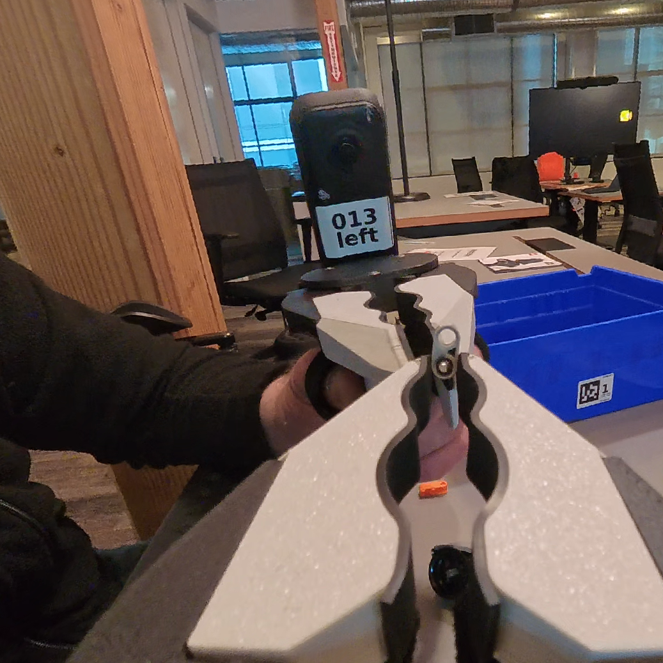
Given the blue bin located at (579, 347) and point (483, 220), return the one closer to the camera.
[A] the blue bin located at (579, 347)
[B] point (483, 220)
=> [A]
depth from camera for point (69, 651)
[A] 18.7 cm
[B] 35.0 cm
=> [B]
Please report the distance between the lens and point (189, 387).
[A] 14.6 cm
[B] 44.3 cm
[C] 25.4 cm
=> [B]
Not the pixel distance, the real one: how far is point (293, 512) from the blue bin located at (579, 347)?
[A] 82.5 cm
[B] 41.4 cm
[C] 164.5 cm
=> [B]
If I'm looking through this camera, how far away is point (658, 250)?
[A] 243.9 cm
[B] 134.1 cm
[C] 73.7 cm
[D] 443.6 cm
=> [A]
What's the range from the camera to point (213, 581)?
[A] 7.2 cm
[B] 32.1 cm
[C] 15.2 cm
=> [A]
